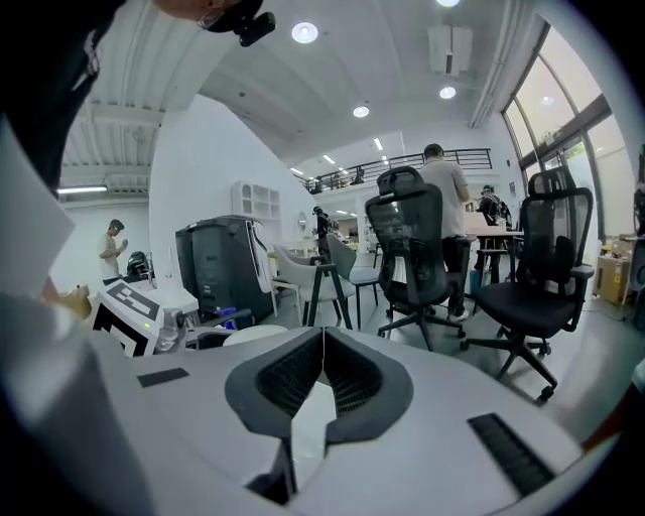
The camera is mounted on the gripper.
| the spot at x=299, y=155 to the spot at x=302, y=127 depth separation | 0.8 m |
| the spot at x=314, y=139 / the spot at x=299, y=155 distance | 0.9 m |
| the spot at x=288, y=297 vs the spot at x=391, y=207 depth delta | 1.1 m |
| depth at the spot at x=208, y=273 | 1.2 m |
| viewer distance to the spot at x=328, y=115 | 4.5 m |
